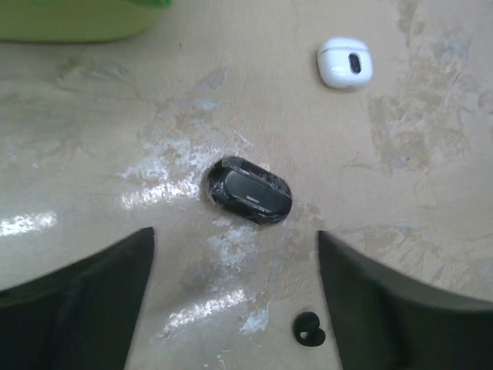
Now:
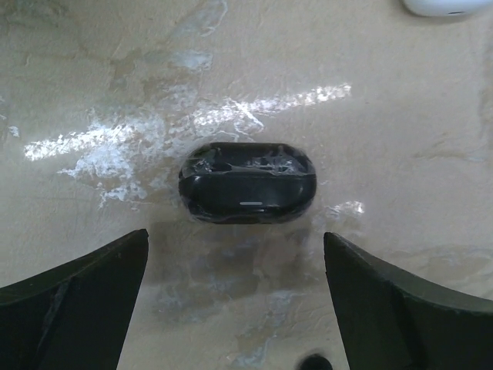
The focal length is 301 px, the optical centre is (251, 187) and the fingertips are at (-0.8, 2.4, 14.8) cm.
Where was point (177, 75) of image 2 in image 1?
[198, 113]
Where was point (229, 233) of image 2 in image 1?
[238, 219]
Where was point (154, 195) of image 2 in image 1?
[183, 191]
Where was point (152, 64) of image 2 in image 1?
[181, 106]
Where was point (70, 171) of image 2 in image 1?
[123, 174]
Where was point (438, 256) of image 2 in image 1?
[369, 232]
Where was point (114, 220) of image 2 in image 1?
[153, 210]
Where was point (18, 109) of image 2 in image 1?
[88, 131]
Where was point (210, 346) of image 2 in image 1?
[226, 311]
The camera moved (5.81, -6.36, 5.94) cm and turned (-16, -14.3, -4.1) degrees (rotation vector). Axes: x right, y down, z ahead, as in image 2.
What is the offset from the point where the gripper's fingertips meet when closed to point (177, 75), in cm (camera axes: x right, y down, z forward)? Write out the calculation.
Match in image 1: (198, 113)
Lens distortion: small
Without the rotation = (198, 113) rotated by (16, 14.3, 4.1) degrees = (282, 14)
Disparity in x = 282 - 177 = 105 px
Pixels from centre = 282 - 251 = 31 px
Depth = (focal length · move right - pixels from centre · move ahead) / disparity = (301 · 5.81 - 31 · 5.94) / 105 = (1748.81 - 184.14) / 105 = 1564.67 / 105 = 14.9 cm
Right of the camera = (x - centre x) · depth / focal length = (177 - 251) · 14.9 / 301 = -3.7 cm
Down from the camera = (y - centre y) · depth / focal length = (75 - 187) · 14.9 / 301 = -5.5 cm
Offset = (right, down, depth) - fingertips = (-3.7, -5.5, 14.9) - (-0.8, 2.4, 14.8) = (-2.9, -7.9, 0.1) cm
Between the fingers? no
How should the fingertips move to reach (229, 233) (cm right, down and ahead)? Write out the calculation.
Match in image 1: (238, 219)
Lens distortion: small
Without the rotation = (238, 219) rotated by (16, 14.3, 4.1) degrees = (315, 135)
Disparity in y = 135 - 233 = -98 px
Pixels from centre = 135 - 187 = -52 px
Depth = (focal length · move down - pixels from centre · move ahead) / disparity = (301 · (-6.36) - (-52) · 5.94) / (-98) = (-1914.36 - (-308.88)) / (-98) = -1605.48 / (-98) = 16.4 cm
Right of the camera = (x - centre x) · depth / focal length = (229 - 251) · 16.4 / 301 = -1.2 cm
Down from the camera = (y - centre y) · depth / focal length = (233 - 187) · 16.4 / 301 = 2.5 cm
Offset = (right, down, depth) - fingertips = (-1.2, 2.5, 16.4) - (-0.8, 2.4, 14.8) = (-0.4, 0.1, 1.6) cm
Between the fingers? maybe
